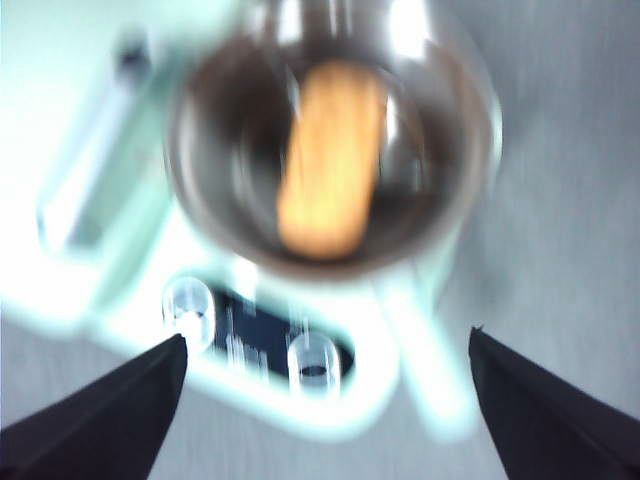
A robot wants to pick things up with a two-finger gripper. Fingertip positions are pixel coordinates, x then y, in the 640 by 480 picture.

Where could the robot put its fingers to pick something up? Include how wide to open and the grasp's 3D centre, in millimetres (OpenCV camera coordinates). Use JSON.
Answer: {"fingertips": [[268, 338], [360, 366]], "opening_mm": 62, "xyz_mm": [-9, 74, 291]}

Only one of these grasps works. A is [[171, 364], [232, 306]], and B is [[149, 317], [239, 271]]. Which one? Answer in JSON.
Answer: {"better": "B", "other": "slips"}

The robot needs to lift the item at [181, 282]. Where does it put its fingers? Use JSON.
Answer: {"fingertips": [[156, 318], [238, 283]]}

